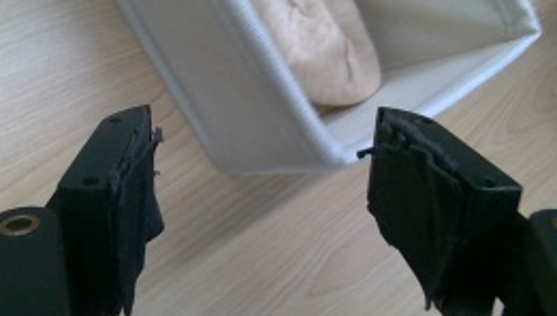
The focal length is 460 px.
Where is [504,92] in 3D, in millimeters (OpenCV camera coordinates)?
(145, -43, 320)

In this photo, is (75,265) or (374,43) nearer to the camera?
(75,265)

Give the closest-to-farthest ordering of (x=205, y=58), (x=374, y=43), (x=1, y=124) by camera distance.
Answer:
1. (x=205, y=58)
2. (x=1, y=124)
3. (x=374, y=43)

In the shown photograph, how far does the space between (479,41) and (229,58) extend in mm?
110

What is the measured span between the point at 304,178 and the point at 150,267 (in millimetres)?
92

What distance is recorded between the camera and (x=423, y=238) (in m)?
0.09

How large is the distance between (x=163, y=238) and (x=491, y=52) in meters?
0.16

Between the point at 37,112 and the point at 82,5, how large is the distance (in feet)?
0.18

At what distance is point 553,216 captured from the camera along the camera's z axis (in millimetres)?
77

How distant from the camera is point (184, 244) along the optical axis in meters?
0.22

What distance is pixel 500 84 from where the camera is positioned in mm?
319

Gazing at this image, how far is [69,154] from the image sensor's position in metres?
0.20

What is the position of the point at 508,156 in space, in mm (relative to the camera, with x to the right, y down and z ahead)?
(146, -1, 319)

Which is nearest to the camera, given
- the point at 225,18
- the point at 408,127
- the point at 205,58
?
the point at 408,127

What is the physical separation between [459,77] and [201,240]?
13.2cm

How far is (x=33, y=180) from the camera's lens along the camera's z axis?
0.19 metres

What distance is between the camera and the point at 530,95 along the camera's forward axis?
331 millimetres

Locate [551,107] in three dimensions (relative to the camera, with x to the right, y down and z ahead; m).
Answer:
(0.184, -0.035, 0.340)

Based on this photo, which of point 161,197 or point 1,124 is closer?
point 1,124

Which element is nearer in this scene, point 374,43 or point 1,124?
point 1,124

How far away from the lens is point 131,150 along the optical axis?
0.277 feet

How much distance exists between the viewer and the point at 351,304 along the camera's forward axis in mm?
259

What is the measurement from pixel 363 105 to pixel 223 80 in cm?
6.7
